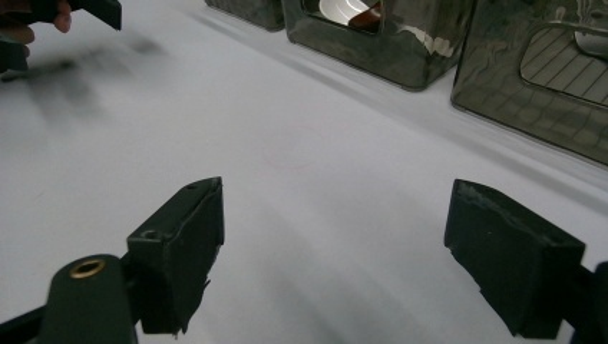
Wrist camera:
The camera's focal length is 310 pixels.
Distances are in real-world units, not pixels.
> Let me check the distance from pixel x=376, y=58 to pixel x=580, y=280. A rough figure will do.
0.19 m
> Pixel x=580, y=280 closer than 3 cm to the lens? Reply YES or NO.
NO
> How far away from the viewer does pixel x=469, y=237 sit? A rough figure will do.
0.09 m
